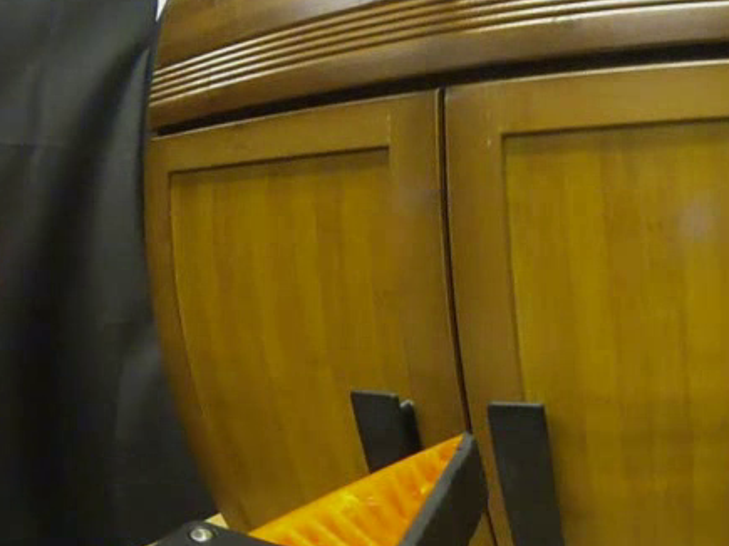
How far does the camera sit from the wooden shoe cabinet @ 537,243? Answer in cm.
27.3 cm.
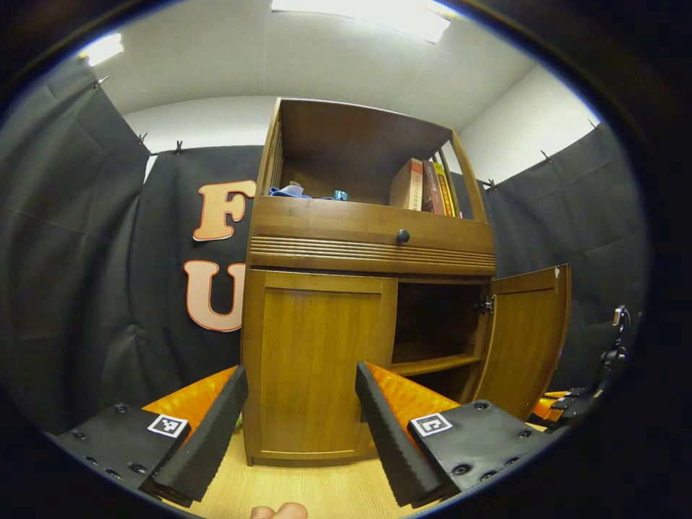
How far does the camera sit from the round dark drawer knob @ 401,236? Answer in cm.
41.8 cm.
